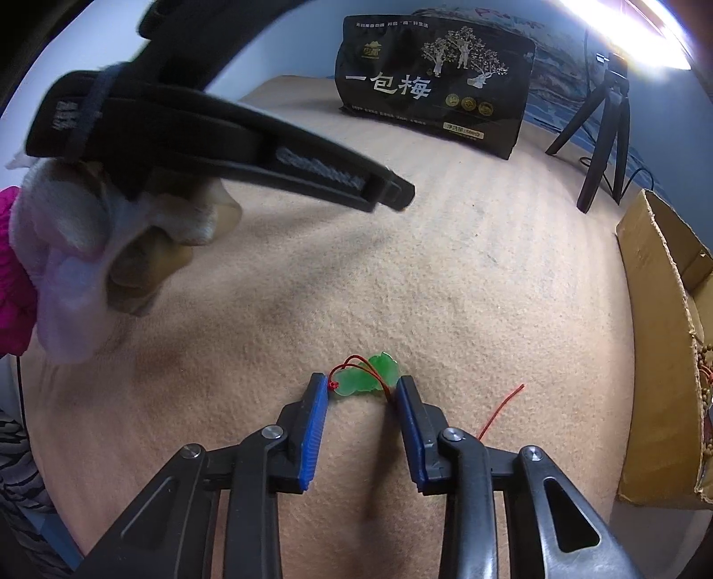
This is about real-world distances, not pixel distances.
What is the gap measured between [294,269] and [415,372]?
0.296ft

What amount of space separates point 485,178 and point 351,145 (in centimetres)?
13.4

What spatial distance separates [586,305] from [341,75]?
14.32 inches

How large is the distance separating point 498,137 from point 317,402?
29.9 centimetres

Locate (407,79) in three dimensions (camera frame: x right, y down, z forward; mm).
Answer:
(56, -266, 230)

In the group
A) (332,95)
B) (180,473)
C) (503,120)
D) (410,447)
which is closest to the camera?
(180,473)

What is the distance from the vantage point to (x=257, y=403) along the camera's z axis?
118 millimetres

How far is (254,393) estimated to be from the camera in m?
0.121

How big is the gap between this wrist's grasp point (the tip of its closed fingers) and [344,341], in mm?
23

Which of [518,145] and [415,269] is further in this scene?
[518,145]

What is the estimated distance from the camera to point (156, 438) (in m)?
0.108

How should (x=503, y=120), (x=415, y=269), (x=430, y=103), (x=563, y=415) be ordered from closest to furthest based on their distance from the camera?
(x=563, y=415) < (x=415, y=269) < (x=503, y=120) < (x=430, y=103)

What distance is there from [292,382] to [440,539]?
0.100 metres

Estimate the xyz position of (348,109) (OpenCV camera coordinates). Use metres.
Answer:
(-0.014, -0.273, 0.301)

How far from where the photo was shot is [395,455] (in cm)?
10.5

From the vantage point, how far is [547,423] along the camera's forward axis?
4.10 inches

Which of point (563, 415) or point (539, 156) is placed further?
point (539, 156)

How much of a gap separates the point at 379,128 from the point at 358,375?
0.919 ft

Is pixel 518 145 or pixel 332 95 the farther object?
pixel 332 95

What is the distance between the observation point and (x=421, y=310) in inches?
5.52

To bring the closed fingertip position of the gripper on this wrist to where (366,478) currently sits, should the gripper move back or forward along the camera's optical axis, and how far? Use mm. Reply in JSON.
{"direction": "back", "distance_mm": 29}

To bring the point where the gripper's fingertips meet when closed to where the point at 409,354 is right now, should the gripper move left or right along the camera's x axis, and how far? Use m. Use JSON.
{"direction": "right", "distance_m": 0.023}

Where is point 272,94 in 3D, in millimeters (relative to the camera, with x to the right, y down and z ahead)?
(-166, -411, 385)

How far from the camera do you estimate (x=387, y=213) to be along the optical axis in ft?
0.596

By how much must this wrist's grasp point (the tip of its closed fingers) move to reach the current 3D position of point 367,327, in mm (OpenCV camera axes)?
(3, -28, 7)

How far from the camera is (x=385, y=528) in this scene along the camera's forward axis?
8.7 centimetres

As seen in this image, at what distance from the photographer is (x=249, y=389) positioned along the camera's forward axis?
0.122 metres
